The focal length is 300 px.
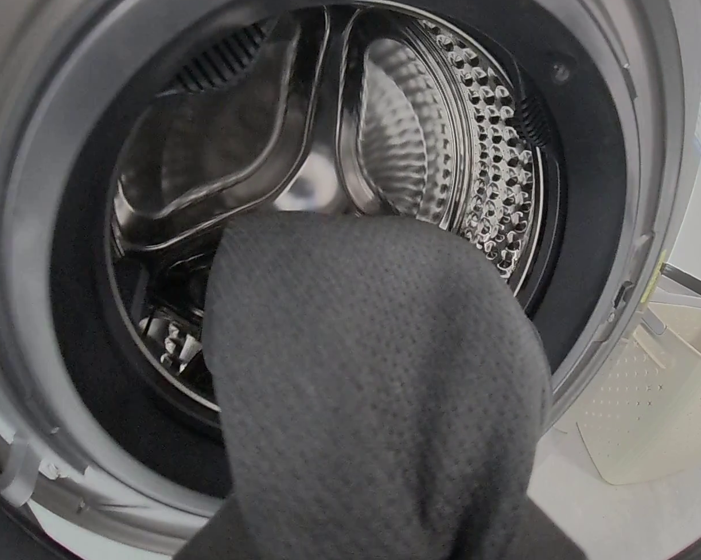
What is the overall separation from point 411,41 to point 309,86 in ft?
0.534

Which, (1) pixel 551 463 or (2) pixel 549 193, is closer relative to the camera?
(2) pixel 549 193

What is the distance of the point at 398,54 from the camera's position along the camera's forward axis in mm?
328

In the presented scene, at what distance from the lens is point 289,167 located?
1.056 feet

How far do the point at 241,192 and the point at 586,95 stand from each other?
1.098 feet

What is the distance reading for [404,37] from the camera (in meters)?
0.311

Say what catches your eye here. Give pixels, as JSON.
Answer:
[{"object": "garment", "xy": [374, 395]}]

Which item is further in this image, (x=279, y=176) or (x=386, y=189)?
(x=386, y=189)

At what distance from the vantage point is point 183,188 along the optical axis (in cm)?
31.9

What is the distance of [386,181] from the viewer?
15.84 inches

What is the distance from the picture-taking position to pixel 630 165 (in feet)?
0.372

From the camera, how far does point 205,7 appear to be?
4.3cm

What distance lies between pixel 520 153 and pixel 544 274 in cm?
19.5

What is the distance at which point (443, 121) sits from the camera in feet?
1.286

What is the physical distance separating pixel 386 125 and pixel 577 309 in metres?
0.323

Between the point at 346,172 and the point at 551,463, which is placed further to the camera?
the point at 551,463

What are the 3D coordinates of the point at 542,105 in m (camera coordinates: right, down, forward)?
(0.115, -0.102, 0.136)

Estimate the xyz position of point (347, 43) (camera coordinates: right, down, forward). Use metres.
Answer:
(-0.007, -0.278, 0.285)
